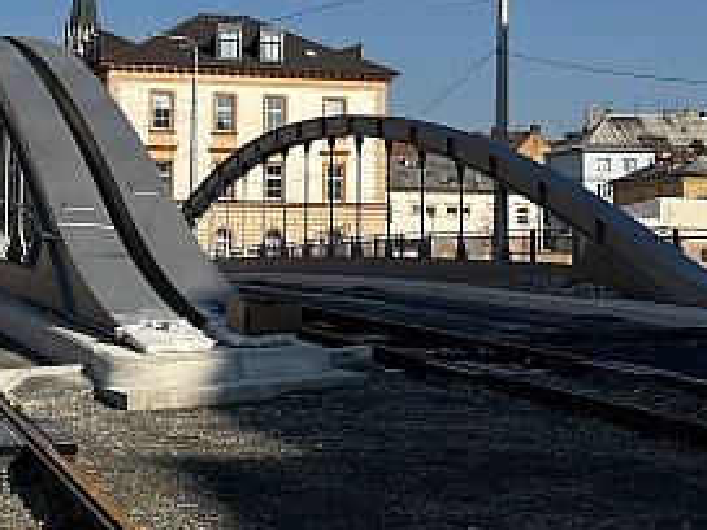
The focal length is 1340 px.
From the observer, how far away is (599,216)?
2508 cm

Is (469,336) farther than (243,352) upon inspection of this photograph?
Yes

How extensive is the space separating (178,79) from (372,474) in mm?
65550

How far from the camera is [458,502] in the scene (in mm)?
7701

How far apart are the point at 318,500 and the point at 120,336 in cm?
543

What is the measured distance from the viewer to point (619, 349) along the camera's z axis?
56.8 feet

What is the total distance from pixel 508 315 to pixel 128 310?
35.7ft

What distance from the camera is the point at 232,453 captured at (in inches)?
367

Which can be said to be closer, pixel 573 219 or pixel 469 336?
pixel 469 336

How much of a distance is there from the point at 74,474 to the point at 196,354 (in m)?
4.43

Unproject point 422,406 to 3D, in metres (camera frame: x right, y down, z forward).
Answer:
(0.59, 1.24, 11.84)

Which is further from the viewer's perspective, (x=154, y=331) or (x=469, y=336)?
(x=469, y=336)

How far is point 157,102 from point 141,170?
186ft

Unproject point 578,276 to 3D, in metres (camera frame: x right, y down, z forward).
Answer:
(4.29, 0.25, 26.64)

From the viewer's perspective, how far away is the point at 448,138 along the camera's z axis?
1125 inches

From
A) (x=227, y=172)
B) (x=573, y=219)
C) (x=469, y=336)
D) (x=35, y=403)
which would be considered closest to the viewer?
(x=35, y=403)

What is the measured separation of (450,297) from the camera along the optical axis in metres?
27.9

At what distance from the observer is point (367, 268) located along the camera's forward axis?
3654 centimetres

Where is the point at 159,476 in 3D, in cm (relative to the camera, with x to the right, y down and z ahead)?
(-122, 134, 834)

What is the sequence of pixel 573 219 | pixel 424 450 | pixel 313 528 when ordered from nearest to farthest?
1. pixel 313 528
2. pixel 424 450
3. pixel 573 219

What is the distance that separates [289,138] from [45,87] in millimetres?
18927

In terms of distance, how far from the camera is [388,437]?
10.1 metres

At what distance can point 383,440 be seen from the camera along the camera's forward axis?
391 inches
